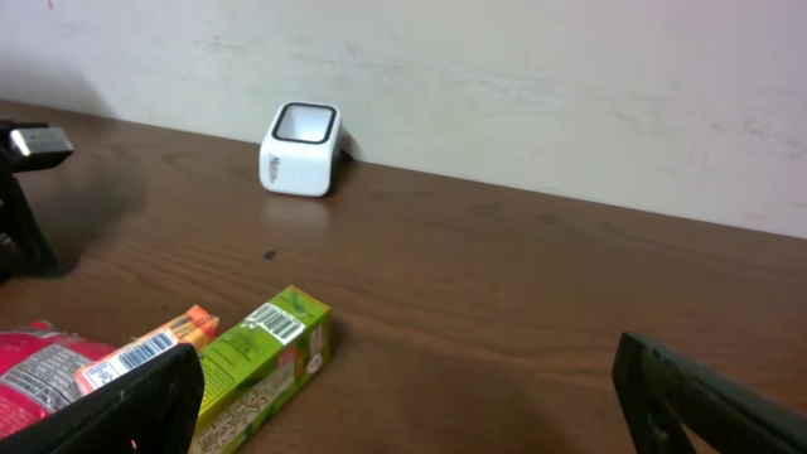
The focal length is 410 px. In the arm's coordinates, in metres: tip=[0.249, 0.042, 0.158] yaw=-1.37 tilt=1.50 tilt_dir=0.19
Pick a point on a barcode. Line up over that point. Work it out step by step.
Barcode: pixel (133, 353)
Where the gripper would land: below the image
Offset right in the image ≈ -0.136 m
Offset up in the image ≈ 0.093 m
Image right, in the arm's axes = (cos(yaw), sin(yaw)) = (cos(-1.37), sin(-1.37)) = (0.199, -0.980)
Image up, in the arm's axes = (-sin(yaw), cos(yaw)) = (0.980, 0.199)
Move = offset right × image right + offset up × image up = -0.136 × (0.199, -0.980) + 0.093 × (0.980, 0.199) = (0.064, 0.152) m
Goal = tip + move = (0.249, 0.042) + (0.064, 0.152) = (0.313, 0.194) m
Distance to move = √(0.064² + 0.152²) = 0.165 m
Lined up before moving (within 0.02 m)? 0.165 ≥ 0.02, so no
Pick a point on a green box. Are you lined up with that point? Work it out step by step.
Green box: pixel (265, 358)
Where the gripper would land: below the image
Offset right in the image ≈ -0.065 m
Offset up in the image ≈ 0.097 m
Image right, in the arm's axes = (cos(yaw), sin(yaw)) = (cos(-1.37), sin(-1.37)) = (0.199, -0.980)
Image up, in the arm's axes = (-sin(yaw), cos(yaw)) = (0.980, 0.199)
Move = offset right × image right + offset up × image up = -0.065 × (0.199, -0.980) + 0.097 × (0.980, 0.199) = (0.082, 0.083) m
Goal = tip + move = (0.249, 0.042) + (0.082, 0.083) = (0.331, 0.125) m
Distance to move = √(0.082² + 0.083²) = 0.117 m
Lined up (within 0.02 m)? 0.117 ≥ 0.02, so no
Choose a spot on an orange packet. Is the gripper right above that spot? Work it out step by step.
Orange packet: pixel (192, 328)
Where the gripper would land: below the image
Offset right in the image ≈ -0.114 m
Offset up in the image ≈ 0.116 m
Image right, in the arm's axes = (cos(yaw), sin(yaw)) = (cos(-1.37), sin(-1.37)) = (0.199, -0.980)
Image up, in the arm's axes = (-sin(yaw), cos(yaw)) = (0.980, 0.199)
Move = offset right × image right + offset up × image up = -0.114 × (0.199, -0.980) + 0.116 × (0.980, 0.199) = (0.091, 0.135) m
Goal = tip + move = (0.249, 0.042) + (0.091, 0.135) = (0.340, 0.177) m
Distance to move = √(0.091² + 0.135²) = 0.163 m
Lined up (within 0.02 m)? 0.163 ≥ 0.02, so no
